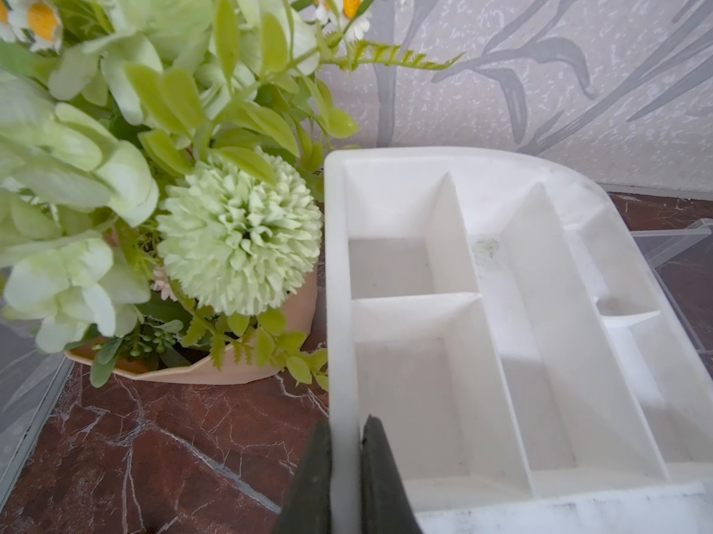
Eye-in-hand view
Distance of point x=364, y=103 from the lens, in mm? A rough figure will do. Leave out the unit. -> 439
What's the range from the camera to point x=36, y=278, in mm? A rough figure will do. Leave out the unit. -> 89
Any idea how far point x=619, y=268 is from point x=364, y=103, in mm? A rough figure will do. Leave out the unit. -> 372
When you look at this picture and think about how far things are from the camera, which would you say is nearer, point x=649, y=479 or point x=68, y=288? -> point x=68, y=288
